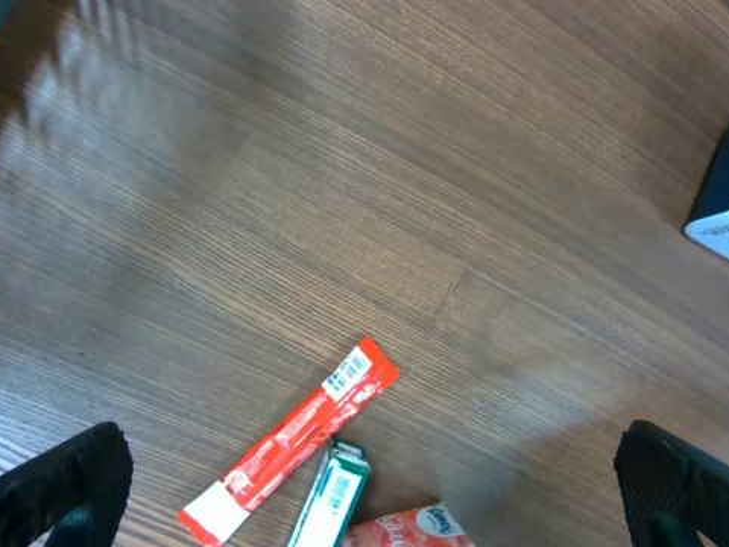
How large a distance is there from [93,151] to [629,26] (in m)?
0.38

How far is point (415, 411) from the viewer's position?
0.33 m

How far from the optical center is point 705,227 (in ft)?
1.14

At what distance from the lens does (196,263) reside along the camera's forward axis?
0.30 m

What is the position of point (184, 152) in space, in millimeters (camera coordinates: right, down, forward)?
(-108, -72, 297)

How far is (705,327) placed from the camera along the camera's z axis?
1.212ft

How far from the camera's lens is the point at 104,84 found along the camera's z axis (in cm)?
28.8

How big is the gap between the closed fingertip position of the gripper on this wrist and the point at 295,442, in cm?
22.5

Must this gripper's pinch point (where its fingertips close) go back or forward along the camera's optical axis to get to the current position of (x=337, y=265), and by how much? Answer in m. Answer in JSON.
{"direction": "forward", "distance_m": 0.220}

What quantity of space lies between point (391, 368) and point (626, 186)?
21.8 centimetres

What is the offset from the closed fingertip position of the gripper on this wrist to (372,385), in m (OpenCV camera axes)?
(0.004, 0.037, 0.219)

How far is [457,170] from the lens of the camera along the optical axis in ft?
1.08

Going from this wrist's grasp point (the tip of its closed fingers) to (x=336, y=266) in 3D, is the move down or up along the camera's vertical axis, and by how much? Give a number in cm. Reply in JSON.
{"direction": "up", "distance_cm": 3.8}

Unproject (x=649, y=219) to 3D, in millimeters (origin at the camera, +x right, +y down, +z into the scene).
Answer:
(212, -40, 359)

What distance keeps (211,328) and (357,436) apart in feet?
0.38

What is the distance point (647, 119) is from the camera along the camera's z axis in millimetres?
358

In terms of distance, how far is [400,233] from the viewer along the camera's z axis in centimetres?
32.3

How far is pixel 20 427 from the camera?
0.923 feet

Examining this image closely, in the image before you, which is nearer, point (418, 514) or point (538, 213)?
point (418, 514)

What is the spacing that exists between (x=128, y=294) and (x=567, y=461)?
314 mm

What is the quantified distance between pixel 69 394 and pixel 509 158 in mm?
313

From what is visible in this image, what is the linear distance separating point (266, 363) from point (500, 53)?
0.851 feet

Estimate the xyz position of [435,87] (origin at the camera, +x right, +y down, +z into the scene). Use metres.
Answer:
(0.047, -0.124, 0.327)

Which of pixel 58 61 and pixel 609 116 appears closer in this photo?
pixel 58 61
